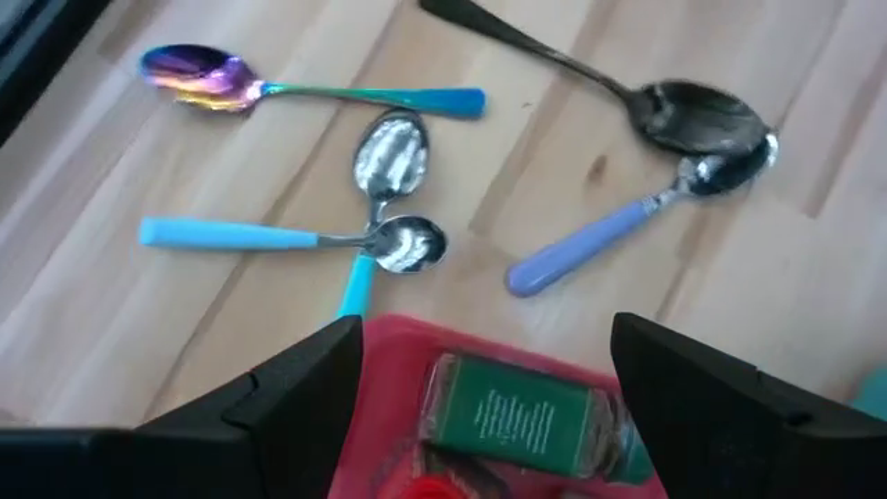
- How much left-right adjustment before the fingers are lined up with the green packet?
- Right 2.0 centimeters
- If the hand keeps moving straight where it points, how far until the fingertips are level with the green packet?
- 6.2 centimeters
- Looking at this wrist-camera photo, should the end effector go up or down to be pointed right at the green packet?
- Down
